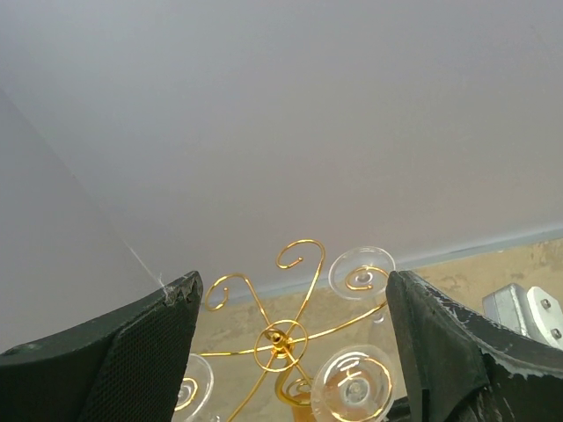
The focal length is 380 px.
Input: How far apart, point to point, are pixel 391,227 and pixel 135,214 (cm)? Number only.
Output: 49.8
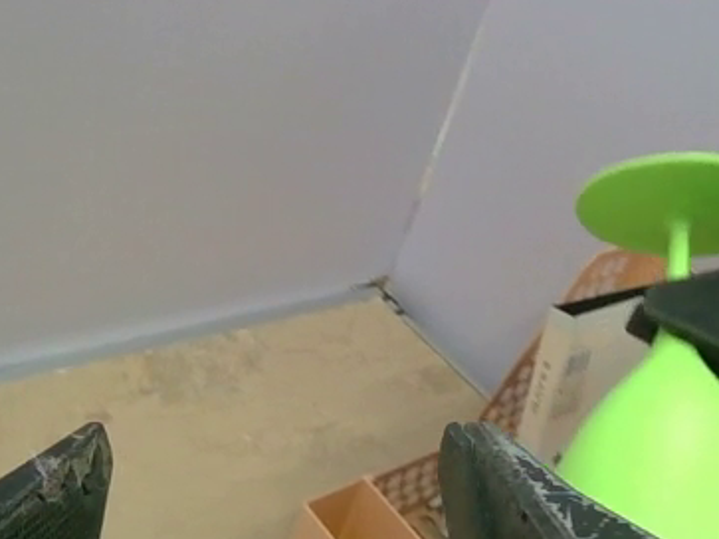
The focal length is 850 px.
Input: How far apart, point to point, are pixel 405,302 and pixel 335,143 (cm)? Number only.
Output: 27.1
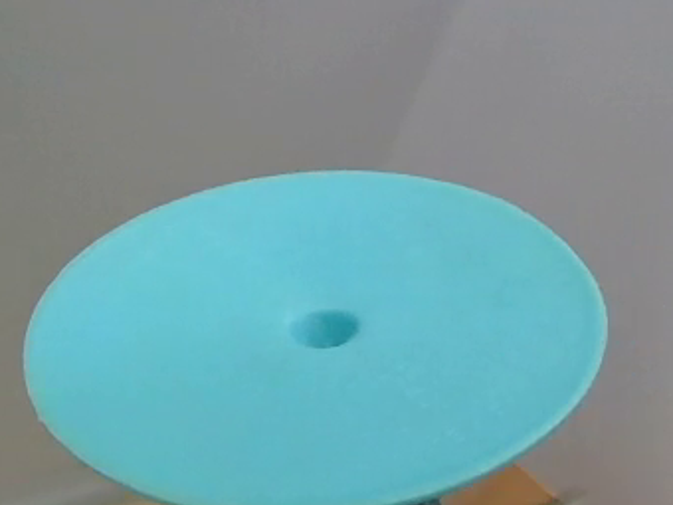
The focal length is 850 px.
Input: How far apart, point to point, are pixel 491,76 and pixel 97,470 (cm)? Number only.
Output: 84.7
